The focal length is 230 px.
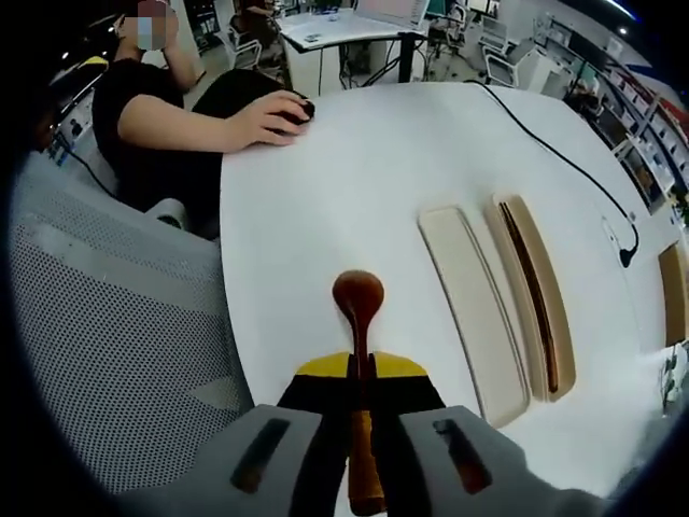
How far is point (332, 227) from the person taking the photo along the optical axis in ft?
0.765

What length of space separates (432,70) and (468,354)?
3.104m

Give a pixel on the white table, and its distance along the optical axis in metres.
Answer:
(354, 172), 0.266 metres

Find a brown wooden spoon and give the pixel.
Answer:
[357,294]

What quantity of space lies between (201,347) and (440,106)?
1.670 feet

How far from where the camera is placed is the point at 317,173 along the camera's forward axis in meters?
0.267

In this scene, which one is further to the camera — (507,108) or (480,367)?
(507,108)

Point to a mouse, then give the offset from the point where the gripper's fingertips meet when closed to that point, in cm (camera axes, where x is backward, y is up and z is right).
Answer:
(308,110), offset (-17.5, 27.8, -8.6)

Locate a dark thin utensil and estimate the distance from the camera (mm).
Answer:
(535,302), 180 mm

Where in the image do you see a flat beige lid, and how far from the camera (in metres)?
(470, 312), 0.189 metres

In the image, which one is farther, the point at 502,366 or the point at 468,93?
the point at 468,93

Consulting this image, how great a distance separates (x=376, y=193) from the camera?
0.251 meters

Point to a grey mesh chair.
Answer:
(108, 323)

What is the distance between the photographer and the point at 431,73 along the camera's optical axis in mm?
2014

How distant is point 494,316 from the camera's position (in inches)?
7.29

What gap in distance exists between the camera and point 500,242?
0.215 metres

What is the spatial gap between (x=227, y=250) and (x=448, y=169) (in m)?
0.287

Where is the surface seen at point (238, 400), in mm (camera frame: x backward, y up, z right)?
(-172, -150, -119)

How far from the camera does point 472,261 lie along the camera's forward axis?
0.210 meters

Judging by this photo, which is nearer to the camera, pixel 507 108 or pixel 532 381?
pixel 532 381

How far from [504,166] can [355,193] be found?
0.232 meters

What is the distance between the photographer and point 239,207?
0.827 feet

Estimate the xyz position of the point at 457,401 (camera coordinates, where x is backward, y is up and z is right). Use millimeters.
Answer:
(-156, -132, 89)
